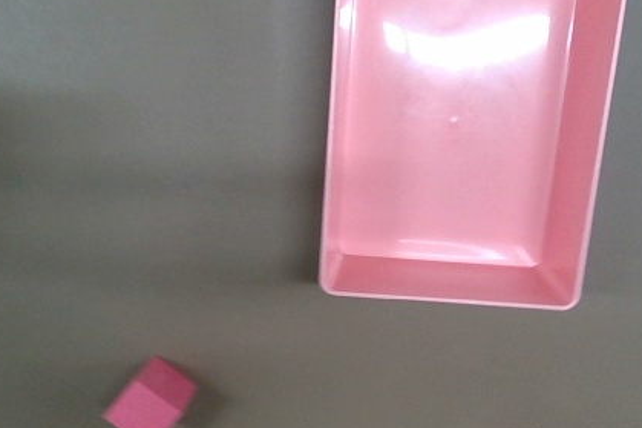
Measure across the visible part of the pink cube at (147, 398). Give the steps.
Real size ≈ 6.2 cm
Edges: (129, 384), (175, 421)
Apparent size = √((175 − 129)² + (421 − 384)²) = 59 px
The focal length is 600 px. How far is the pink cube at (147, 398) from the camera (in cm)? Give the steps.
Depth = focal length × real size ÷ apparent size = 600 × 6.2 ÷ 59 = 63.1 cm
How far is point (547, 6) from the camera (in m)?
0.579
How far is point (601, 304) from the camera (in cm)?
65.7
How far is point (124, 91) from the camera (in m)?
0.601
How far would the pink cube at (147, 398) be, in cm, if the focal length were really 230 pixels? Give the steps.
Depth = focal length × real size ÷ apparent size = 230 × 6.2 ÷ 59 = 24.2 cm
